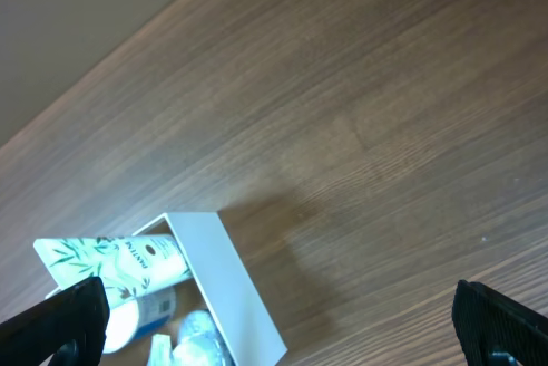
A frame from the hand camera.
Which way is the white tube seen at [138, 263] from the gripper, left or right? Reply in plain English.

Looks like left.

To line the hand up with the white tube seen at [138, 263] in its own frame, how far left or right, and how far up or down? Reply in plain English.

You'd move 13.1 cm left and 13.6 cm down.

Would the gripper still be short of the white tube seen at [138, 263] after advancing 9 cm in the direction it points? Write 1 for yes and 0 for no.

1

